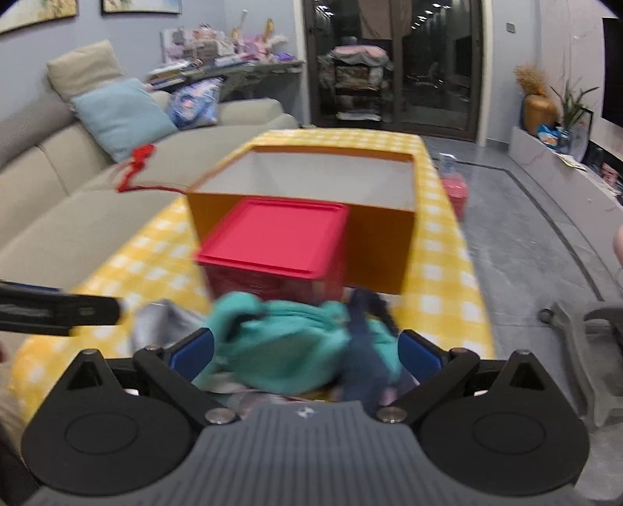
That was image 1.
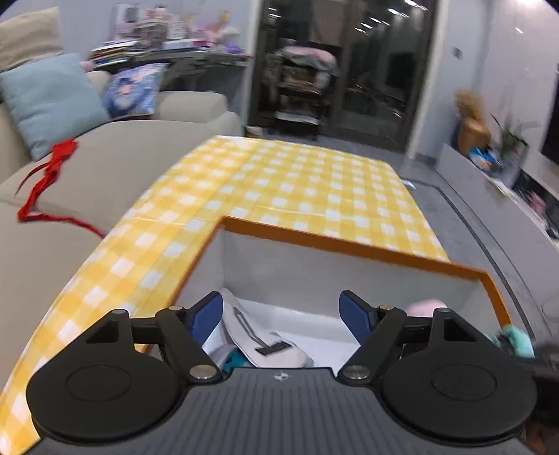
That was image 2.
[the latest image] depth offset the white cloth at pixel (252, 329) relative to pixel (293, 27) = -164 centimetres
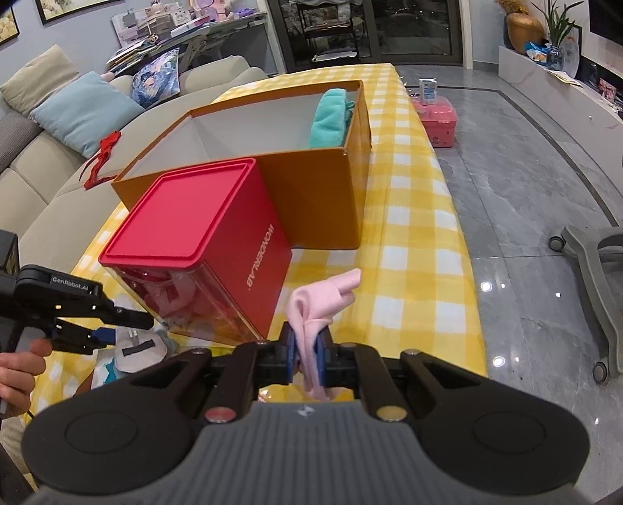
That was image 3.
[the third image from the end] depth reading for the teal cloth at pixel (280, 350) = 21 centimetres
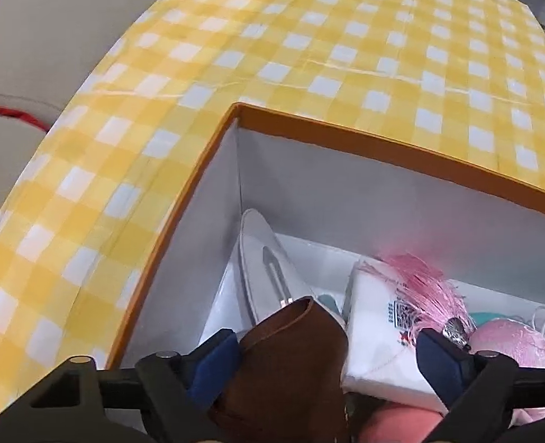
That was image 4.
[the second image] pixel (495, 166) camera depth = 142 centimetres
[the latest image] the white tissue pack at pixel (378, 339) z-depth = 20 centimetres
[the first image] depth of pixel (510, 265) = 97 centimetres
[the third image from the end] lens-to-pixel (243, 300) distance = 30 centimetres
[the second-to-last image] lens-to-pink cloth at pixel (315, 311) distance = 13 centimetres
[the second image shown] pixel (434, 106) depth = 203 centimetres
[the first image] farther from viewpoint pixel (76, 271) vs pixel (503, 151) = pixel (503, 151)
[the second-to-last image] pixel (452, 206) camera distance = 32 centimetres
